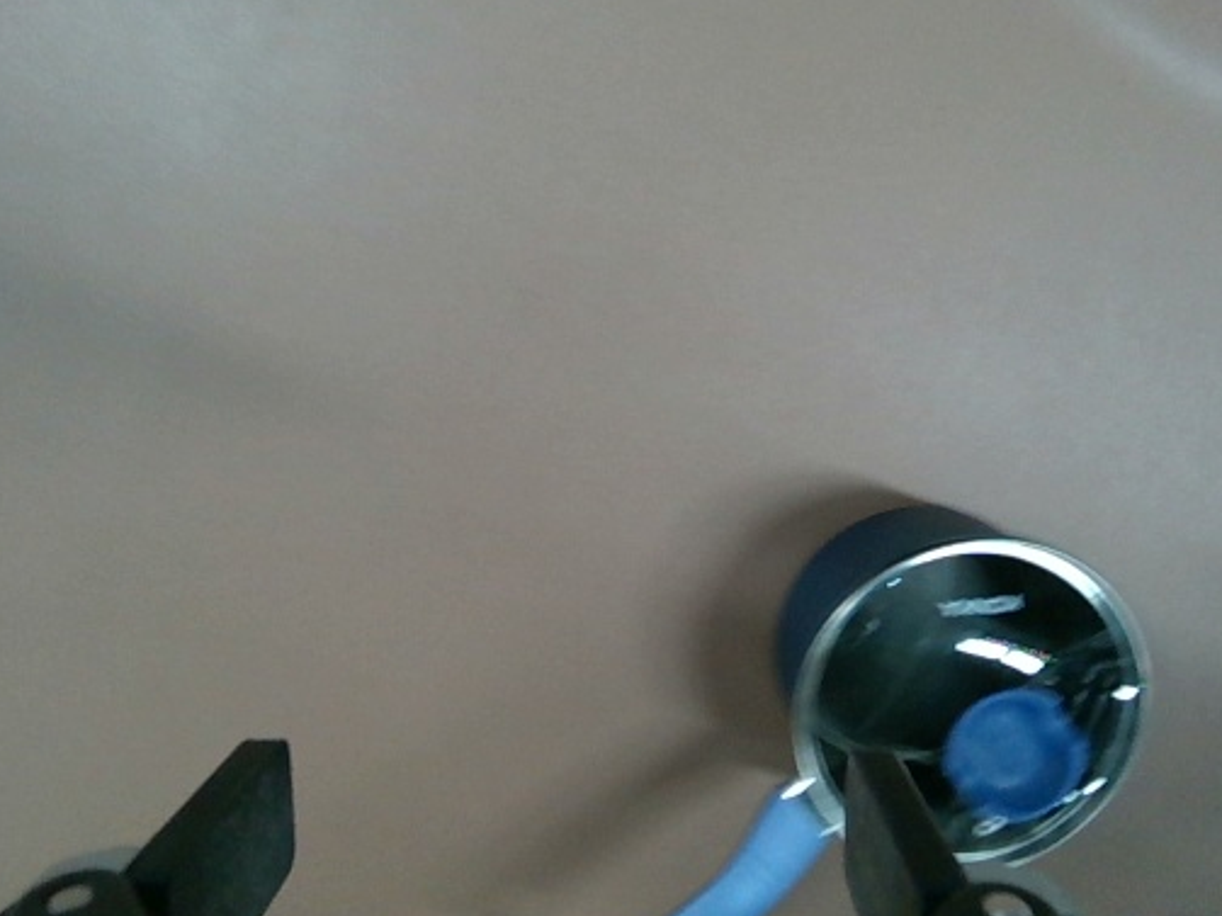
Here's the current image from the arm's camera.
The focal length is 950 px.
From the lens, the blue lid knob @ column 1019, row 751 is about forty-one centimetres away.
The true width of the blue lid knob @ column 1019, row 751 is six centimetres.
